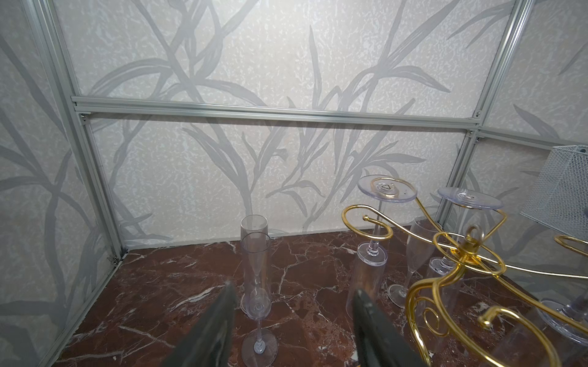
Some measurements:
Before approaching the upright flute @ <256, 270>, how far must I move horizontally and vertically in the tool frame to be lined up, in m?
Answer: Left: 0.05 m and down: 0.17 m.
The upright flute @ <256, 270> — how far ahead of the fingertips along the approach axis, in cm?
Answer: 17 cm.
